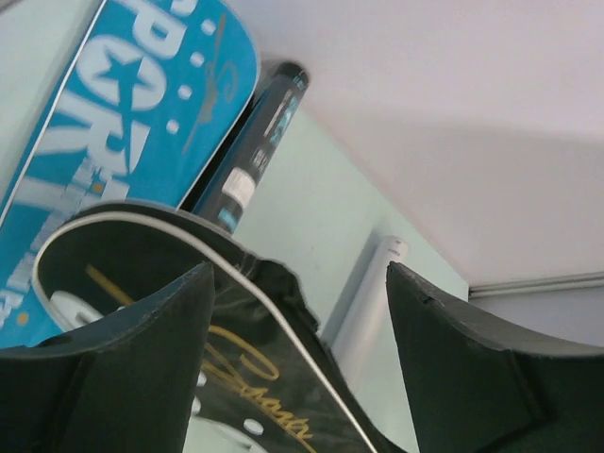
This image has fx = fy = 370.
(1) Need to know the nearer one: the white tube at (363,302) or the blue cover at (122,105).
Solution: blue cover
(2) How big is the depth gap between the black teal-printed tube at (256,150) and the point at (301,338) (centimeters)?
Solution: 29.7
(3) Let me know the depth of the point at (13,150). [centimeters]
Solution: 38.3
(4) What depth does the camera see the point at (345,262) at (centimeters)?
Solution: 72.7
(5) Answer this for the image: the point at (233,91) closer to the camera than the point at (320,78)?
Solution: yes
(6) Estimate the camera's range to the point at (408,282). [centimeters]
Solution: 12.1
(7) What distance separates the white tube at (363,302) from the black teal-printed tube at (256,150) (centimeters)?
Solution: 33.1
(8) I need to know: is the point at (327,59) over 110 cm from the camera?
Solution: no
